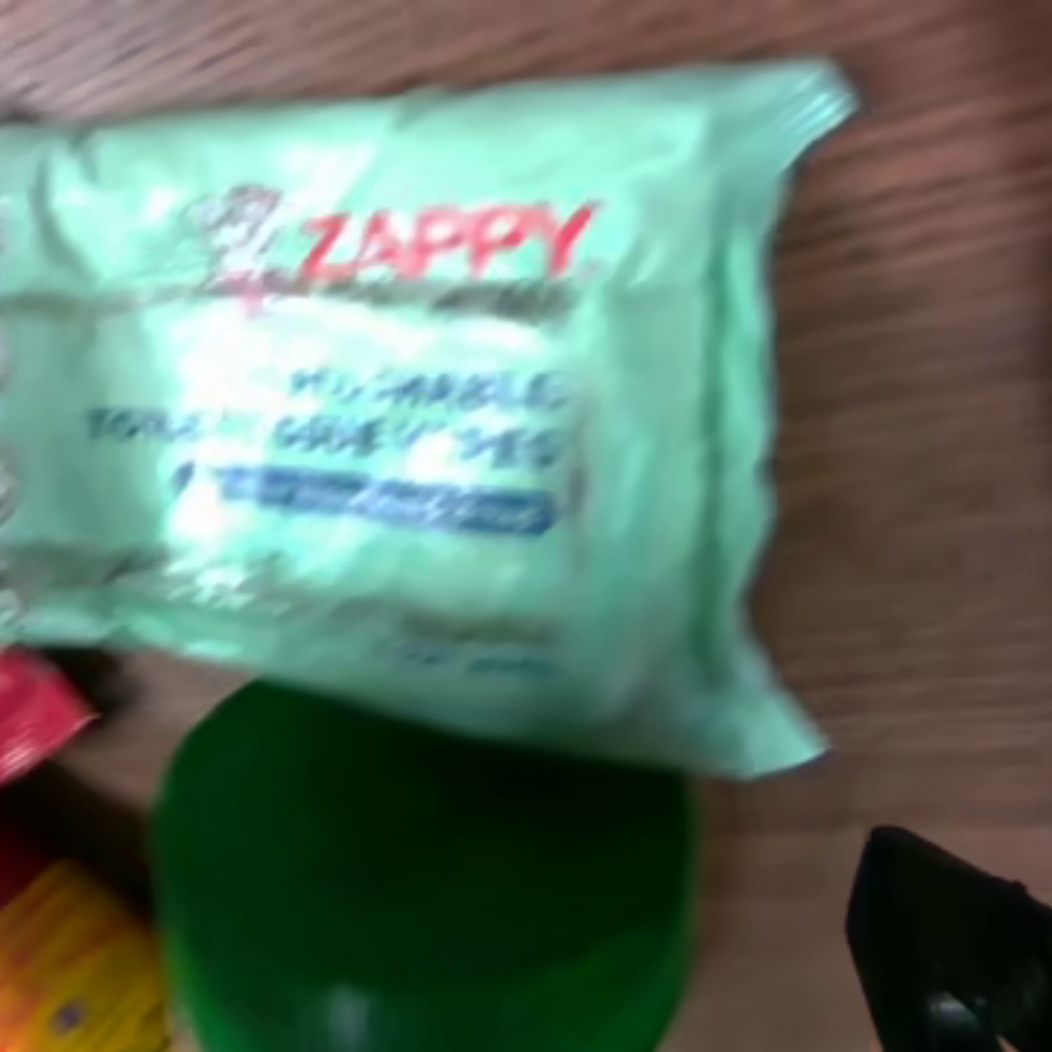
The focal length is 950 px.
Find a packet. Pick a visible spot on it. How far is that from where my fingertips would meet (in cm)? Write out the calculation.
Where the fingertips would meet: pixel (392, 870), depth ≈ 9.5 cm
Packet: pixel (334, 349), depth ≈ 10.6 cm
Ahead = object depth - fingertip depth = 10.6 - 9.5 = 1.1 cm
Right of the fingertips ≈ -0.6 cm
Down from the fingertips ≈ -5.4 cm
Distance = √(ahead² + right² + down²) = √(1.1² + (-0.6)² + (-5.4)²) = 5.5 cm
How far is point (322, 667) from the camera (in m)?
0.12
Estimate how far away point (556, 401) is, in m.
0.10
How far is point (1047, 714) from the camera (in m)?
0.12
